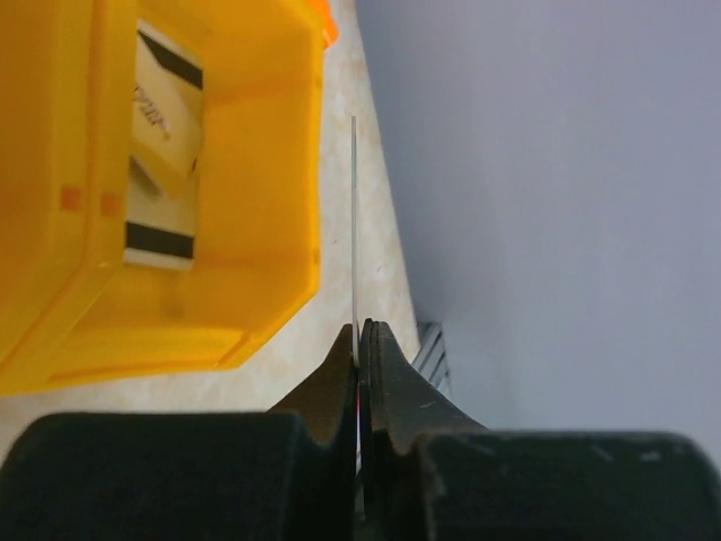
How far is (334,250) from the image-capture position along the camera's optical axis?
409 mm

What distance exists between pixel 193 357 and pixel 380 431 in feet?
0.551

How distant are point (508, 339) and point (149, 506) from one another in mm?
594

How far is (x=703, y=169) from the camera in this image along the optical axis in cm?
43.4

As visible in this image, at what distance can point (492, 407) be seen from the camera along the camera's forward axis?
634 millimetres

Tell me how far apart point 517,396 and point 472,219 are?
23.9 cm

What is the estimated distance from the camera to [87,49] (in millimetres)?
135

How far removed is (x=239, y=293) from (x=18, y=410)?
0.101m

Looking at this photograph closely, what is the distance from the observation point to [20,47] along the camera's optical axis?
0.448 ft

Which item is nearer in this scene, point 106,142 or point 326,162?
point 106,142

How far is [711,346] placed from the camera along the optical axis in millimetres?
488

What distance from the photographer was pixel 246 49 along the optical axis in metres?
0.249

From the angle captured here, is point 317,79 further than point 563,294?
No

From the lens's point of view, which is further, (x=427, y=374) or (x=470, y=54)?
(x=427, y=374)

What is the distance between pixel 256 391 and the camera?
1.027ft

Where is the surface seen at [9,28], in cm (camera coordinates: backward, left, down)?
(-14.0, 10.1, -7.0)

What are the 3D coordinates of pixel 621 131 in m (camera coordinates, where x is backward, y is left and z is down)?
(-0.449, -0.245, -0.130)

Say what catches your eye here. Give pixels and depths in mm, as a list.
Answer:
- thin card [353,225]: 426 mm
